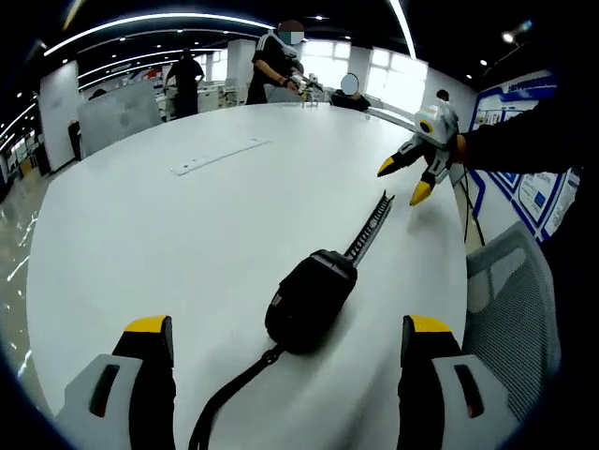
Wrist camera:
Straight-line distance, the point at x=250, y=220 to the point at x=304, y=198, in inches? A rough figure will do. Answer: 4 inches
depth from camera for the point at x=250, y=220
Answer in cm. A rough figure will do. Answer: 29 centimetres
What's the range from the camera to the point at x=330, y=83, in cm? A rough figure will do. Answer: 449 centimetres
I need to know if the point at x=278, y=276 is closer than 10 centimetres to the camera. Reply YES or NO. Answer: NO
